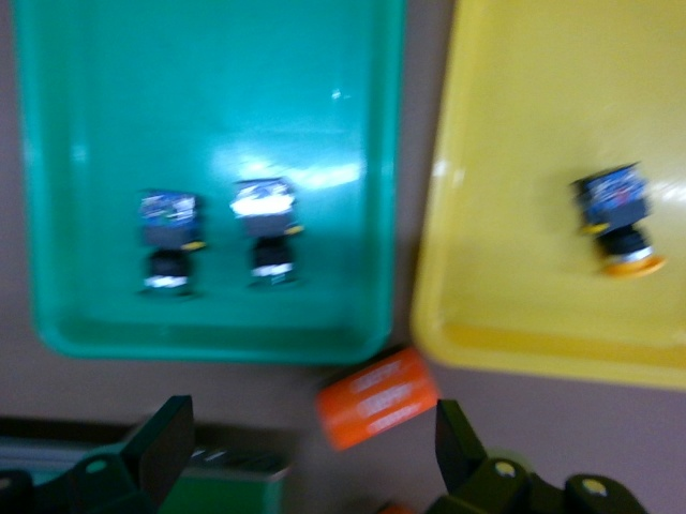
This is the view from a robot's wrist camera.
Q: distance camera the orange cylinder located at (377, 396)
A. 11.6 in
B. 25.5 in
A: A. 11.6 in
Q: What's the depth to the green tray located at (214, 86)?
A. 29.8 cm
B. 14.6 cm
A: A. 29.8 cm
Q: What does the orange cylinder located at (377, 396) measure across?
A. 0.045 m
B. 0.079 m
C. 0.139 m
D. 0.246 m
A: A. 0.045 m
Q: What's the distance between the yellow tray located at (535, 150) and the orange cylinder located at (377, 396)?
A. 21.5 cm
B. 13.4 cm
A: A. 21.5 cm
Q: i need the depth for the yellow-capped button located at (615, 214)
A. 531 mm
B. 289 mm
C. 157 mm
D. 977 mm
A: B. 289 mm
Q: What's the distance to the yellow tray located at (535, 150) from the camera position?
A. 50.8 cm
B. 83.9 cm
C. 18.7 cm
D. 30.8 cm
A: D. 30.8 cm
